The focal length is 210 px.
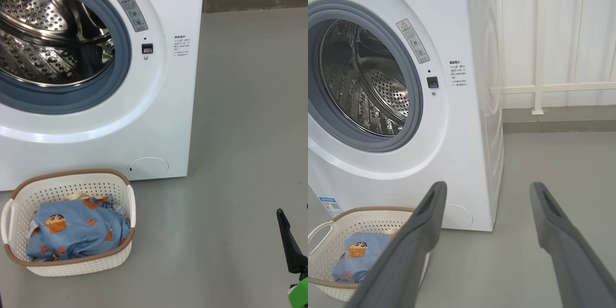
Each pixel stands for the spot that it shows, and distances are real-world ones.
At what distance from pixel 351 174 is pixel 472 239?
0.394 m

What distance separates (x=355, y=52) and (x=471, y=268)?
776 millimetres

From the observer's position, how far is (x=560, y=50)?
1.026 m

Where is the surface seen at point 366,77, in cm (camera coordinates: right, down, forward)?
(-33.6, -27.4, 77.5)

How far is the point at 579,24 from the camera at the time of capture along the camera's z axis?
95.2cm

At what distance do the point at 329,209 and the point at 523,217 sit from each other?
640mm

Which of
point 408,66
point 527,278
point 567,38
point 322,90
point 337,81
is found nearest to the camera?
point 408,66

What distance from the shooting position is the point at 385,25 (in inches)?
15.76

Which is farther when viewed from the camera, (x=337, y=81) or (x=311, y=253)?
(x=337, y=81)

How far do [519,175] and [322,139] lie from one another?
2.215 ft

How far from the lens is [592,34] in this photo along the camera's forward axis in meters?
0.957

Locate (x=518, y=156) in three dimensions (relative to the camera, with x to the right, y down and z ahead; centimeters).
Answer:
(27.0, 0.9, 97.9)

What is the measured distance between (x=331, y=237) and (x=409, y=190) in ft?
0.781

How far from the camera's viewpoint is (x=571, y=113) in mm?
1132

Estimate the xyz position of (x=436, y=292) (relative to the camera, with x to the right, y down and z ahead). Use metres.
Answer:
(-0.062, 0.337, 0.516)

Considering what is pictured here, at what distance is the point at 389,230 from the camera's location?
0.637 metres

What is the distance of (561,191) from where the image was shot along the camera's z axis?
2.409 feet

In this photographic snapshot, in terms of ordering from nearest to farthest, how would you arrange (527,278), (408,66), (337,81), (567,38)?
(408,66) < (527,278) < (337,81) < (567,38)

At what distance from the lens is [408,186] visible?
58.9 cm

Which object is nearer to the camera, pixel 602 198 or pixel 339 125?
pixel 339 125

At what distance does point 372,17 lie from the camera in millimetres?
397

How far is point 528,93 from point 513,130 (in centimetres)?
24.0

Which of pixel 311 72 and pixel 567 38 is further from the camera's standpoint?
pixel 567 38
